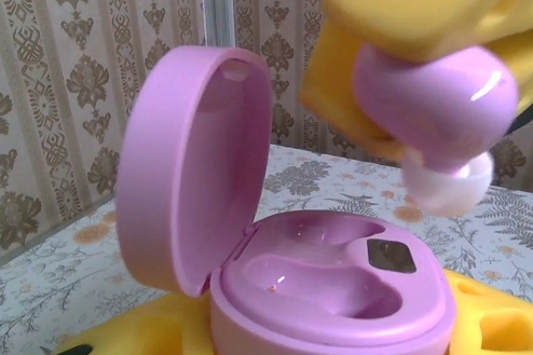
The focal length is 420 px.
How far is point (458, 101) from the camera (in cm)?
4.8
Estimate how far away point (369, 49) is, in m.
0.050
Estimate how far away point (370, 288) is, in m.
0.065
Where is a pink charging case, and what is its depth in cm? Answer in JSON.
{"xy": [360, 310], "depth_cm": 6.3}
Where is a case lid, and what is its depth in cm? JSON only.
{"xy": [191, 194], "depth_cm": 7.7}
